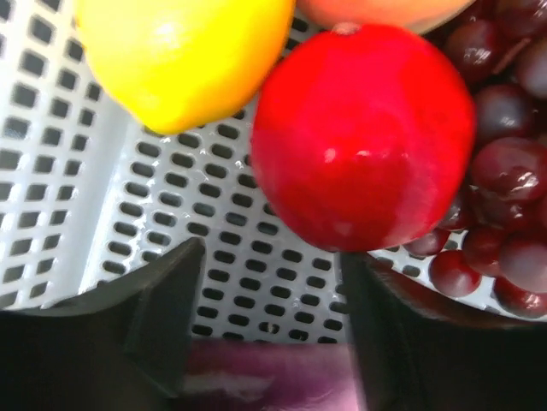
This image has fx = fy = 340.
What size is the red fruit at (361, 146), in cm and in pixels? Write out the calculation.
True span ≈ 7.1 cm
Edge pixels: (357, 250), (367, 25)
Span in the image = √((367 - 357)² + (250 - 25)²) = 225 px
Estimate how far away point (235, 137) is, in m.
0.160
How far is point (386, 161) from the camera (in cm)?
9.3
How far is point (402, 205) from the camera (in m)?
0.098
